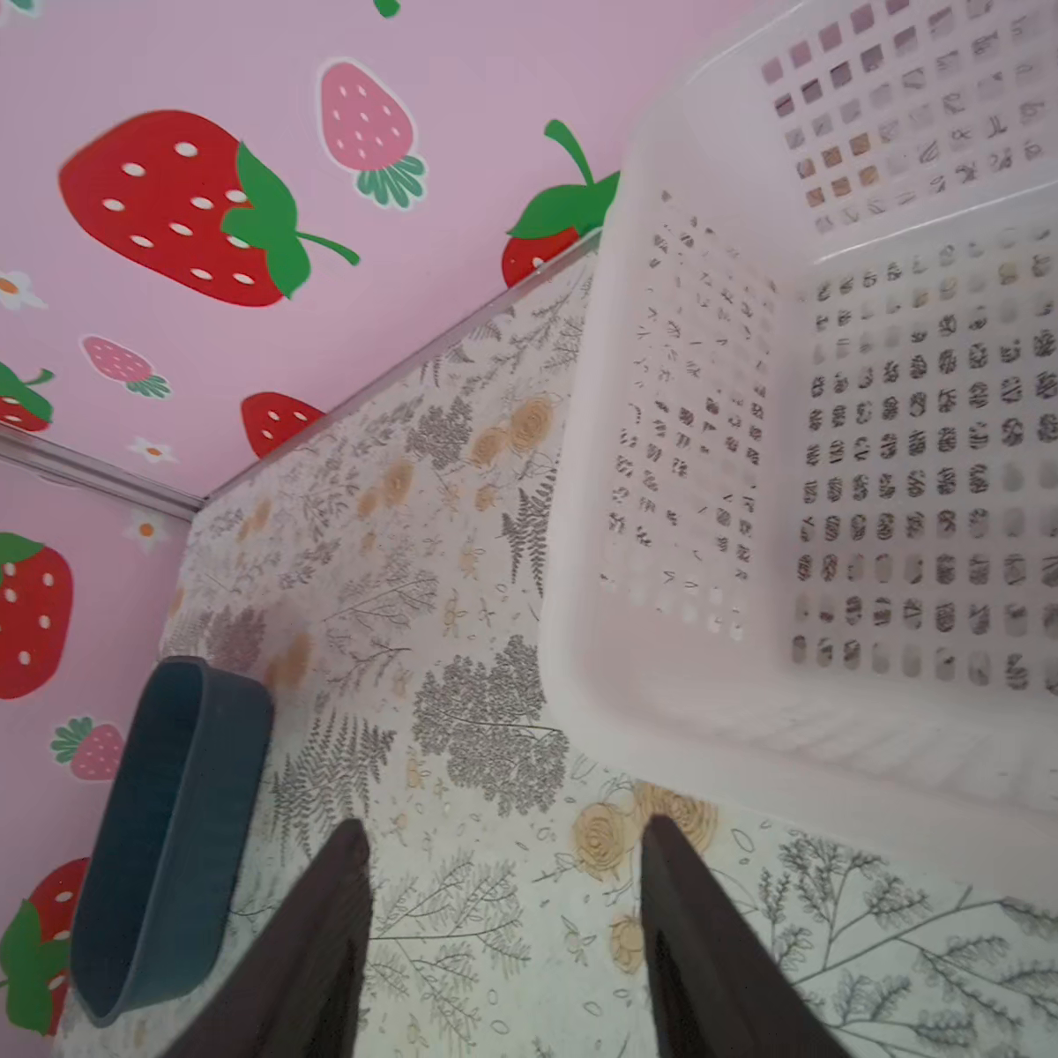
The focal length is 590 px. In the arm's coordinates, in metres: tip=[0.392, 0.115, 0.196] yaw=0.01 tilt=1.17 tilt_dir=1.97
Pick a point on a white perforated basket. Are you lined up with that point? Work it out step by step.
White perforated basket: at (950, 458)
Spot straight below the gripper: (841, 880)
Gap right in the image: about 0.078 m
Gap up in the image: about 0.128 m
Image right, in the arm's axes = (cos(yaw), sin(yaw)) = (cos(0.01), sin(0.01)) = (1.000, 0.010)
Image up, in the arm's axes = (-sin(yaw), cos(yaw)) = (-0.010, 1.000)
Move = gap right * image right + gap up * image up = 0.078 * (1.000, 0.010) + 0.128 * (-0.010, 1.000) = (0.077, 0.129) m
New position = tip + move = (0.392, 0.115) + (0.077, 0.129) = (0.469, 0.244) m
Distance to move = sqrt(0.077^2 + 0.129^2) = 0.150 m
Lined up (within 0.02 m)? 0.150 >= 0.02, so no
